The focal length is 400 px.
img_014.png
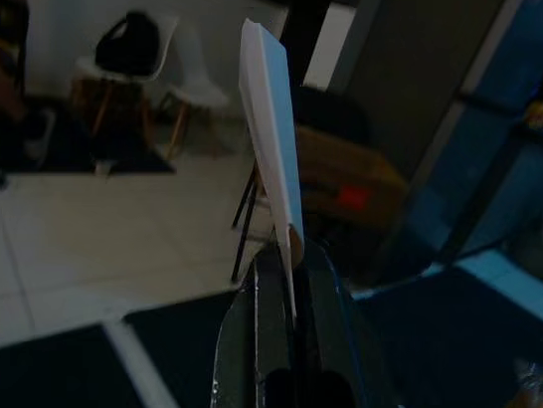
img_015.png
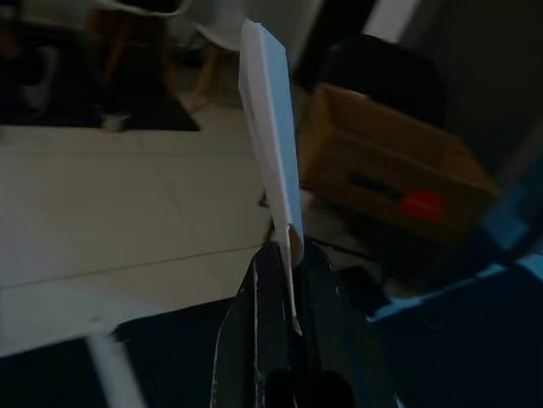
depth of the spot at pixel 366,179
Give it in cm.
91 cm.
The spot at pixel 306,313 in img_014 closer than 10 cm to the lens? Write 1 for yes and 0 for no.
1
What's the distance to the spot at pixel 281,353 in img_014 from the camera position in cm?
7 cm.
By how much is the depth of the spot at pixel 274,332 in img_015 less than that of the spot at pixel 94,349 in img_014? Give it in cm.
96 cm.
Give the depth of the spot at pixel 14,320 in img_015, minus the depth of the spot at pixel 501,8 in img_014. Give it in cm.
-41 cm.
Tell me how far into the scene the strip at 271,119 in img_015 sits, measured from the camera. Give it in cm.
9 cm.
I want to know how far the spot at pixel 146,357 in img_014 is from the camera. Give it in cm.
105 cm.
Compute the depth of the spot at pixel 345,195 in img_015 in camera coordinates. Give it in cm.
94 cm.
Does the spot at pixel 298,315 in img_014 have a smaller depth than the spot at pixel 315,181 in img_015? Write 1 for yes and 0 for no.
1
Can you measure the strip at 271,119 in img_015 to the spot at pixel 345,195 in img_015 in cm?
87 cm.
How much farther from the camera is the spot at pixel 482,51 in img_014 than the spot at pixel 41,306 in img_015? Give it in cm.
40 cm.
